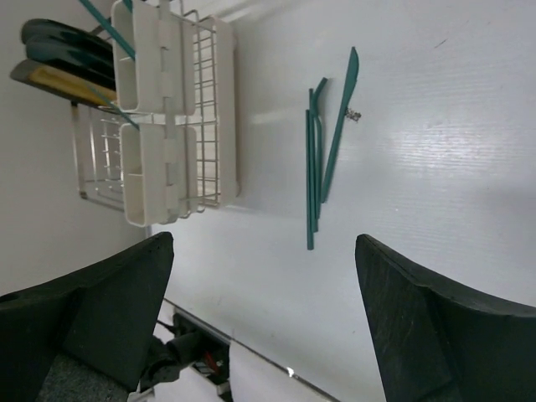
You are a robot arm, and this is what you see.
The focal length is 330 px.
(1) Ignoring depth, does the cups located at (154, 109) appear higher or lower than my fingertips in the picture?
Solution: higher
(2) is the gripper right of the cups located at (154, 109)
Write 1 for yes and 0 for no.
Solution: 1
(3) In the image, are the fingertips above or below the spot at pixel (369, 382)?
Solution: above
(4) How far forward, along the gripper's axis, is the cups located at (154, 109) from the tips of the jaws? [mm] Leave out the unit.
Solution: 256
